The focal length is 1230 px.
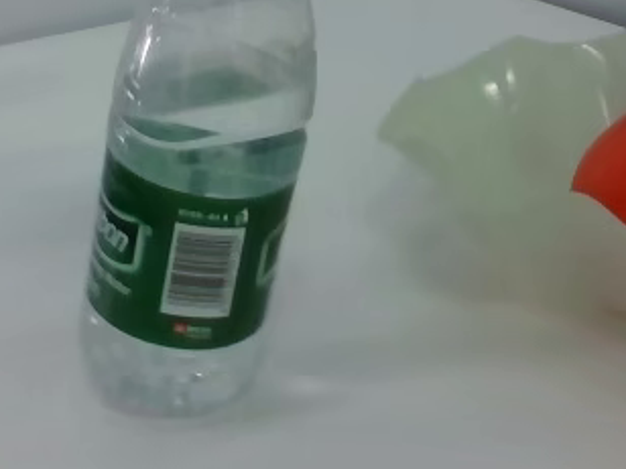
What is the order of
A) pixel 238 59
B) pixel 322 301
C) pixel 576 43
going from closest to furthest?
pixel 238 59 < pixel 322 301 < pixel 576 43

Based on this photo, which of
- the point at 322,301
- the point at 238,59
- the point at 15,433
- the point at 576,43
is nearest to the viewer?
the point at 238,59

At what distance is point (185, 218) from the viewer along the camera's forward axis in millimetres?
348

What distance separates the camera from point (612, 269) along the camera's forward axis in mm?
396

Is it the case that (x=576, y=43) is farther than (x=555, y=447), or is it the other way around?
(x=576, y=43)

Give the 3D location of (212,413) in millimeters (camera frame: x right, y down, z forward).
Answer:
(-32, 57, 400)

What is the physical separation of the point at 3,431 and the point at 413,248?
18.2 centimetres

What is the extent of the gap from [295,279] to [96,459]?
0.130 metres

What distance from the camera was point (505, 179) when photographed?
0.509 meters

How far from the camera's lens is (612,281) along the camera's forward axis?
1.320ft

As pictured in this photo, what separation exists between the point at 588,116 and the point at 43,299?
0.243m

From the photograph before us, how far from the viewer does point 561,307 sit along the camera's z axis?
44.4cm

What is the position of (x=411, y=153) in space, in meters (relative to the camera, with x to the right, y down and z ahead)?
(0.036, -0.030, 0.453)

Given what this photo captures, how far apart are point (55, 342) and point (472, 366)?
0.151 m

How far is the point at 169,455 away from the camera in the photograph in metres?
0.380

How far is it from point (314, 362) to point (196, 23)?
0.456ft

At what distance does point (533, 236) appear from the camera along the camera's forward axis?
16.17 inches

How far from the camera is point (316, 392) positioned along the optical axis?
1.330 feet

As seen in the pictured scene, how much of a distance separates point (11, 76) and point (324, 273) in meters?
0.368

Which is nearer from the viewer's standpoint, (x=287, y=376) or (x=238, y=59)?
(x=238, y=59)

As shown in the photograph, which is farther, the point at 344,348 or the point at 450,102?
the point at 450,102

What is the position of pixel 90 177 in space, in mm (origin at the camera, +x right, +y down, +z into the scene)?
(-109, -28, 600)

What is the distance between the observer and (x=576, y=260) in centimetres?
40.5
